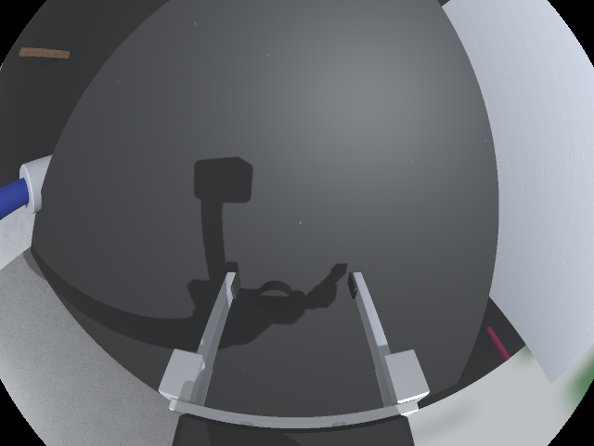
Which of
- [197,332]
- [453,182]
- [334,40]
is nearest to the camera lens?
[334,40]

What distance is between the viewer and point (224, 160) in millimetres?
137

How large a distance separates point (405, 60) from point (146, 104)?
0.651 ft

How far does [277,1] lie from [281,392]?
0.505 meters

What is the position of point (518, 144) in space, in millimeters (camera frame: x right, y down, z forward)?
(461, -163, 233)

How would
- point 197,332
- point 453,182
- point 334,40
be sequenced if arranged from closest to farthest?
point 334,40 < point 453,182 < point 197,332

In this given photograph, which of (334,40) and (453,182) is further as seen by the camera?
(453,182)

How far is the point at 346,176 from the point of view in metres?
0.139

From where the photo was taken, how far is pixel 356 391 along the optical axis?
289 mm

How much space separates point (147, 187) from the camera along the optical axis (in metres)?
0.145

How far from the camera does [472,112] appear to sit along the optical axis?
0.111 meters

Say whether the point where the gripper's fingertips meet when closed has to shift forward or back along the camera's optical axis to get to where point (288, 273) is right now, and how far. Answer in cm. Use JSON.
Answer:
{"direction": "forward", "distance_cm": 2.6}

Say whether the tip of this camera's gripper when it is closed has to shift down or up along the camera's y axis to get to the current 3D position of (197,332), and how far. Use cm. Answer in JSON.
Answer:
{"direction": "down", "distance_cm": 9.8}

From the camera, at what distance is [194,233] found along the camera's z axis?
161mm

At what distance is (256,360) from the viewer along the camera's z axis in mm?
238

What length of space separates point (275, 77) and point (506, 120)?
1.595 ft

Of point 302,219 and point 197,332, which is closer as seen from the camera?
point 302,219

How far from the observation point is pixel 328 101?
119mm

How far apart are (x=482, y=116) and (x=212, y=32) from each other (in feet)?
0.733

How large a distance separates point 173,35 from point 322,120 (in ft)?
0.461

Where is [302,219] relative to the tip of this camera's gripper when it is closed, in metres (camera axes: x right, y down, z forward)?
(0.006, -0.043, 0.005)

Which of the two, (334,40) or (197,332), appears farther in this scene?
(197,332)

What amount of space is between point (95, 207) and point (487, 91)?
696 millimetres

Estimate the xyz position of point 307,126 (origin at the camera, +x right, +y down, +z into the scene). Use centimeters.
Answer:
(0.7, -6.3, 12.7)

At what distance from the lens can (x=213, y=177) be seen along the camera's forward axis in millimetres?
142

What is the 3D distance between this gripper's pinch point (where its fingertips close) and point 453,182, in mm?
151

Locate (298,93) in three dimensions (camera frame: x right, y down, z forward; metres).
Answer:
(0.001, -0.084, 0.118)
